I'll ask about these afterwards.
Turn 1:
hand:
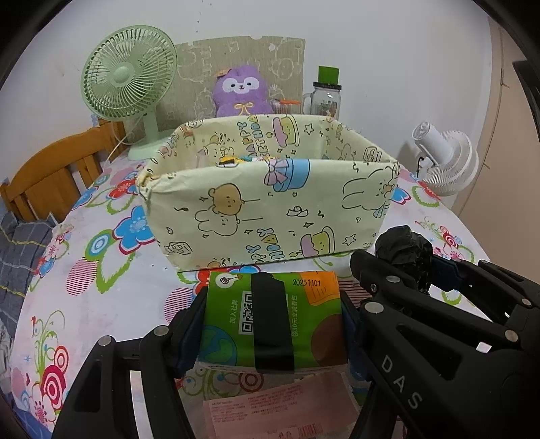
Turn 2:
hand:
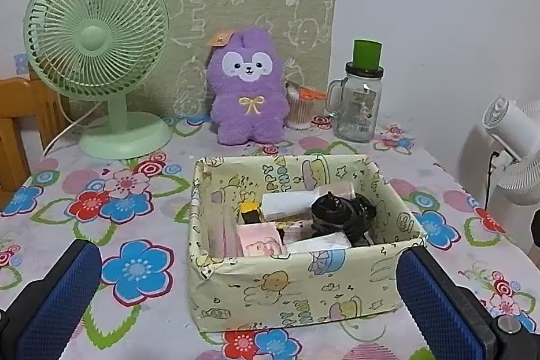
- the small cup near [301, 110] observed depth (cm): 68.3
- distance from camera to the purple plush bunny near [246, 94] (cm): 61.3
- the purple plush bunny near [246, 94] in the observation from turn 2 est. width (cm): 13.8
